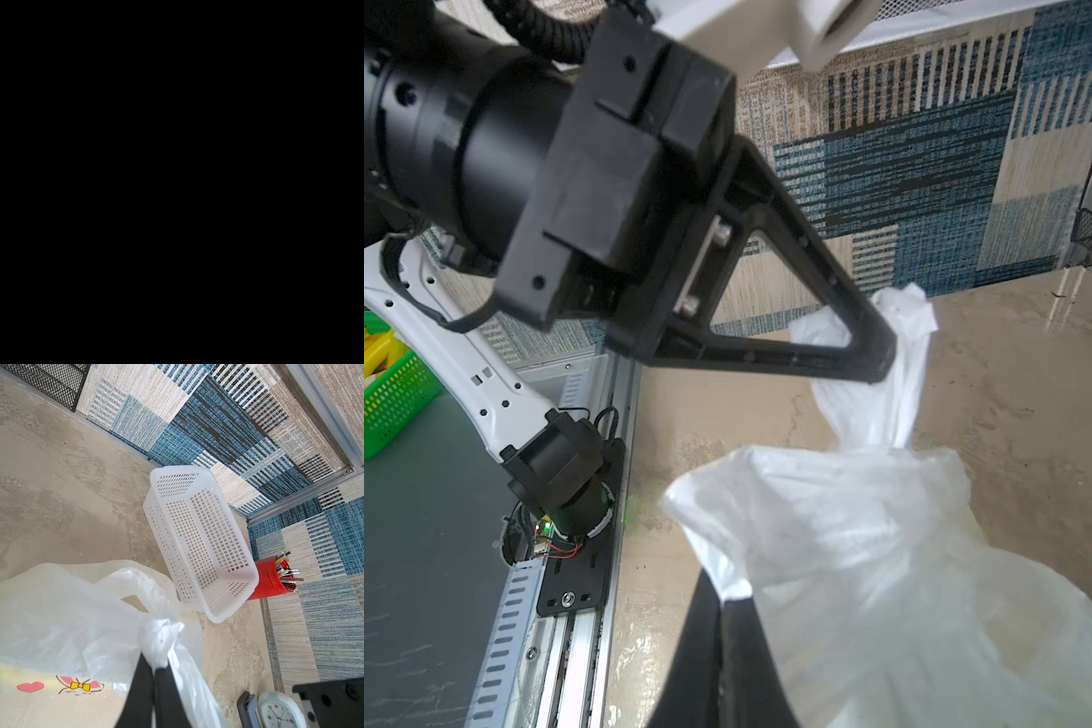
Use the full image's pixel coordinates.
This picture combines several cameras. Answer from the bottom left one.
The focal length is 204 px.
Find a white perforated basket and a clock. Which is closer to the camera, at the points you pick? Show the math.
White perforated basket: pixel (199, 540), depth ≈ 65.0 cm
Clock: pixel (278, 710), depth ≈ 53.4 cm
Depths: 53.4 < 65.0
Closer: clock
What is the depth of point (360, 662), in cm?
55.5
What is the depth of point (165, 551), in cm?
50.8
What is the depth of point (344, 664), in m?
0.581
